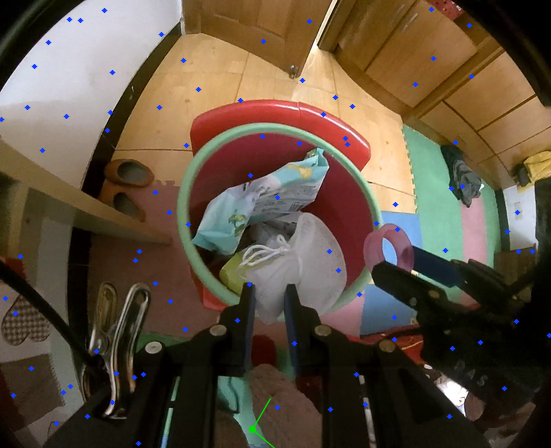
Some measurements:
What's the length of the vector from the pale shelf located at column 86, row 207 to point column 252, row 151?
Just about 25.4 cm.
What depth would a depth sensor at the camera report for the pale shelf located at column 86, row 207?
Somewhere near 21.6 cm.
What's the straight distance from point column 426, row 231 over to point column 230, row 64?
Just about 132.0 cm.
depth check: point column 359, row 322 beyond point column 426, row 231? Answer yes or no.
no
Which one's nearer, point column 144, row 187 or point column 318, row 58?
Point column 144, row 187 sits closer.
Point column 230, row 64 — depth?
I'd say 81.4 cm.
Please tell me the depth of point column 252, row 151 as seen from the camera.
Its depth is about 27.6 cm.
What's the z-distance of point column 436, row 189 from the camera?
Point column 436, row 189 sits about 91.4 cm away.
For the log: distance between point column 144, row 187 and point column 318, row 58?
Around 119.7 cm.
